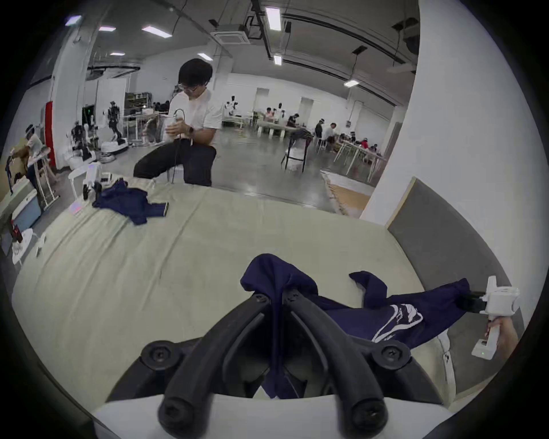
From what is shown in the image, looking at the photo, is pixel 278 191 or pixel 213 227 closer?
pixel 213 227

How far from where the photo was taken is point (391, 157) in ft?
3.429

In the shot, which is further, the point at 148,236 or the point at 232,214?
the point at 232,214

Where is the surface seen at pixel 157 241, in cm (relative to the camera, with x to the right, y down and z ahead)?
(-39.0, 7.0, 44.8)

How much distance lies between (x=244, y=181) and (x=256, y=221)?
1.625m

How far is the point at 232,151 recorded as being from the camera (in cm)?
323.6

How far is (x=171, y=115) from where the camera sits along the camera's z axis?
0.833 metres

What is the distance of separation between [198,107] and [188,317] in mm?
1132

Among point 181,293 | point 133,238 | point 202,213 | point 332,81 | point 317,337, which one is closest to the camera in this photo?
point 317,337

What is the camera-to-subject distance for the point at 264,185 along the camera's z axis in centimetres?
217.5

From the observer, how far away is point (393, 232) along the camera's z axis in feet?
2.752

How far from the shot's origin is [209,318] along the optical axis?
31.9cm

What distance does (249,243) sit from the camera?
1.808ft

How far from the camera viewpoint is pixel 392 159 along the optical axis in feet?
3.414

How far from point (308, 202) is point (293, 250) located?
5.121 ft

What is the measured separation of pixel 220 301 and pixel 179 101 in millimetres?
1211

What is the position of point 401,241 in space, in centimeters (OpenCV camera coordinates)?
(74.0, 12.5, 75.8)

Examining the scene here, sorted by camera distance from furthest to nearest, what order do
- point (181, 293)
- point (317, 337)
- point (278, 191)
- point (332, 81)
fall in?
point (332, 81)
point (278, 191)
point (181, 293)
point (317, 337)

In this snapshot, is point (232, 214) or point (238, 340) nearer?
point (238, 340)

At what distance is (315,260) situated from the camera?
553mm

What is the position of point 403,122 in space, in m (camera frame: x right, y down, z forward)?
(1.031, -0.783, 0.876)

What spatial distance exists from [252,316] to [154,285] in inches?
16.46

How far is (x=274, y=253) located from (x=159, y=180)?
0.769 meters
